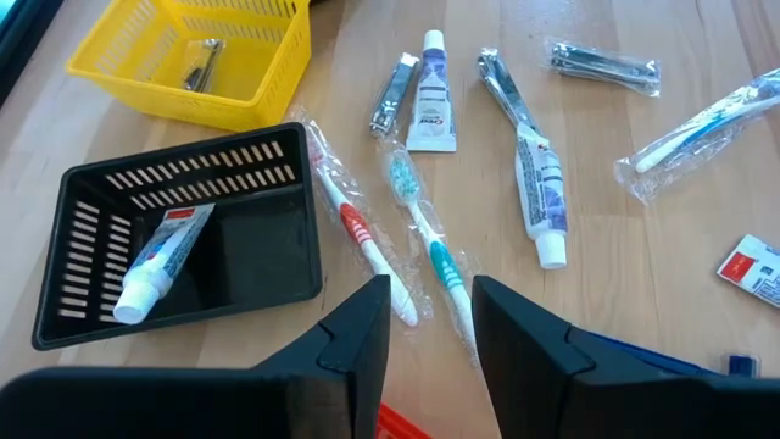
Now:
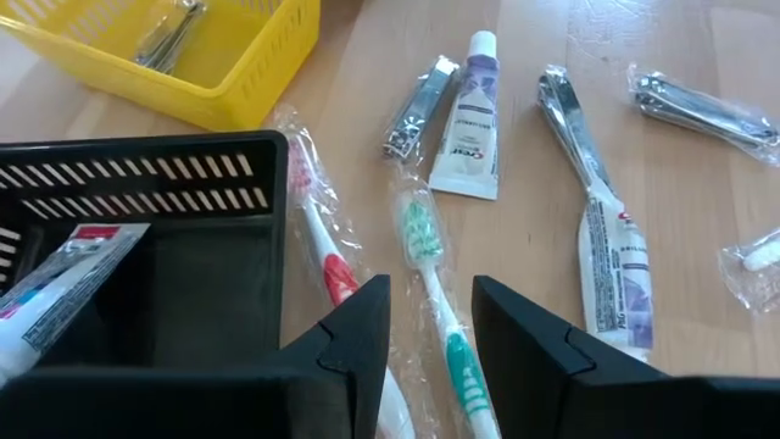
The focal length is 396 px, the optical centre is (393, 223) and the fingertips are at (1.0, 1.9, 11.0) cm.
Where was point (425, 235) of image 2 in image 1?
[406, 179]
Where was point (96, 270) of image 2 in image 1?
[186, 238]
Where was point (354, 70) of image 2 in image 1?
[341, 73]
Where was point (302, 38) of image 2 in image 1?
[301, 55]
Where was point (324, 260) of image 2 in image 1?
[340, 207]
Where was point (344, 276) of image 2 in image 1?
[354, 215]
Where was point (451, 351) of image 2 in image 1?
[433, 252]
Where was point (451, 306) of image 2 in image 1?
[430, 224]
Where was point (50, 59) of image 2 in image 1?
[121, 98]
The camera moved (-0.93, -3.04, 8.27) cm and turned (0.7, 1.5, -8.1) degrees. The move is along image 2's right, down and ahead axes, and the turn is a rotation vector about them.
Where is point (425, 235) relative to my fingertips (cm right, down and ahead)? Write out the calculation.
Match in image 1: (406, 179)
Lens distortion: small
With the camera's turn undone = (406, 179) rotated by (-0.7, -1.5, 8.1) degrees = (401, 185)
Parallax in y = 185 - 235 = -50 px
Pixels from centre = 185 - 223 = -38 px
Depth = (focal length * move down - pixels from centre * move ahead) / parallax = (396 * (-3.04) - (-38) * 8.27) / (-50) = (-1203.84 - (-314.26)) / (-50) = -889.58 / (-50) = 17.8 cm
Right of the camera = (x - centre x) * depth / focal length = (425 - 393) * 17.8 / 396 = 1.4 cm
Down from the camera = (y - centre y) * depth / focal length = (235 - 223) * 17.8 / 396 = 0.5 cm
From the fingertips = (right, down, depth) - fingertips = (1.4, 0.5, 17.8) - (1.0, 1.9, 11.0) = (0.4, -1.4, 6.8) cm
Between the fingers? no
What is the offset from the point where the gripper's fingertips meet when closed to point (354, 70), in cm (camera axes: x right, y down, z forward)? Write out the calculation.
Match in image 1: (341, 73)
Lens distortion: small
With the camera's turn undone = (341, 73) rotated by (-0.7, -1.5, 8.1) degrees = (352, 72)
Parallax in x = 352 - 354 = -2 px, too small to triangulate
Depth by eye: about 24.7 cm
Right of the camera = (x - centre x) * depth / focal length = (354 - 393) * 24.7 / 396 = -2.4 cm
Down from the camera = (y - centre y) * depth / focal length = (70 - 223) * 24.7 / 396 = -9.5 cm
From the fingertips = (right, down, depth) - fingertips = (-2.4, -9.5, 24.7) - (1.0, 1.9, 11.0) = (-3.4, -11.4, 13.7) cm
Between the fingers? no
